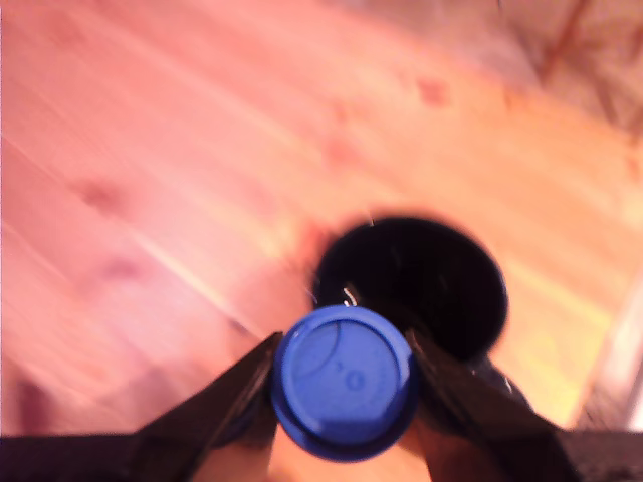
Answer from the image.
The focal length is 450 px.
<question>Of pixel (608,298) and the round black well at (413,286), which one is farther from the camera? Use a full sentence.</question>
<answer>Between pixel (608,298) and the round black well at (413,286), the one that lies farther from the camera is pixel (608,298).</answer>
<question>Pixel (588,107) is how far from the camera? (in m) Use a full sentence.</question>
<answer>The depth of pixel (588,107) is 0.380 meters.</answer>
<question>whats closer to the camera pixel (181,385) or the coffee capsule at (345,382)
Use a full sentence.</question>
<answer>The nearer to the camera, of pixel (181,385) and the coffee capsule at (345,382), is the coffee capsule at (345,382).</answer>
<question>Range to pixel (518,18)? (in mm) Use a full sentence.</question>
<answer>Measured from the camera, pixel (518,18) is 440 millimeters away.</answer>
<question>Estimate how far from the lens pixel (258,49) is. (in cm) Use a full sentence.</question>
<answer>The camera sees pixel (258,49) at a depth of 40.5 centimeters.</answer>
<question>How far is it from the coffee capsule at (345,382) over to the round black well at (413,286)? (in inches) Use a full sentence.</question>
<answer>In the real scene, the coffee capsule at (345,382) and the round black well at (413,286) are separated by 5.6 inches, point to point.</answer>
